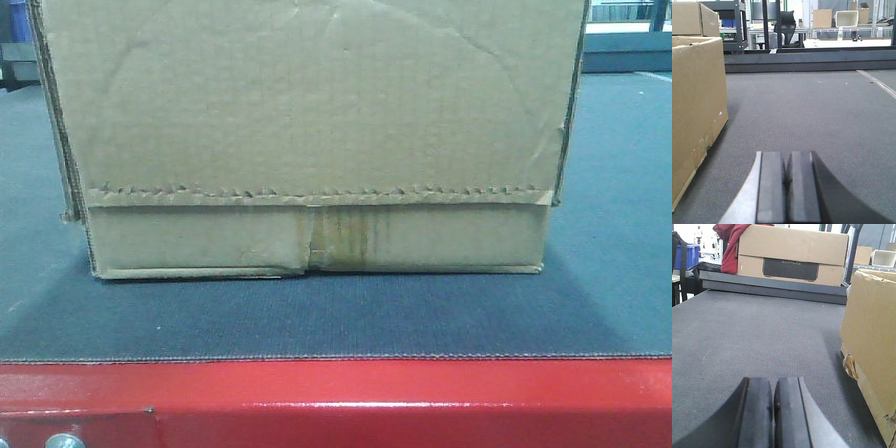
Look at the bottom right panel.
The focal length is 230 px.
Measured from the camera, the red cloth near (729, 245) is 37.4 inches away.
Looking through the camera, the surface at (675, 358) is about 17.3 inches away.
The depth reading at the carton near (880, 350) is 13.2 inches.
